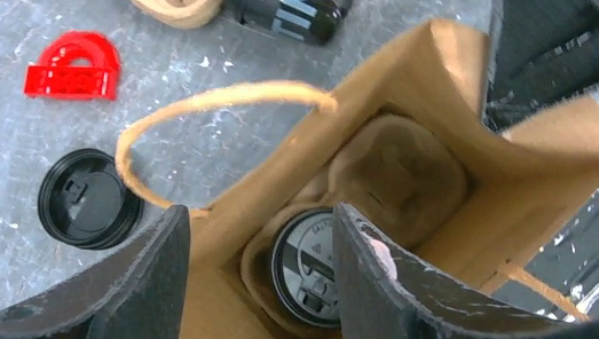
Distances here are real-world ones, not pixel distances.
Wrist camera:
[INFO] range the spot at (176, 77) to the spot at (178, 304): 419 millimetres
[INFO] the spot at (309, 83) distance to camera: 504 millimetres
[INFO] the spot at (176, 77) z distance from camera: 513 millimetres
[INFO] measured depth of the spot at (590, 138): 231 millimetres
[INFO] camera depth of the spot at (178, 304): 127 millimetres
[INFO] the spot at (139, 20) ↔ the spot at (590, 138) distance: 447 millimetres
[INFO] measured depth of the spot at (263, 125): 503 millimetres
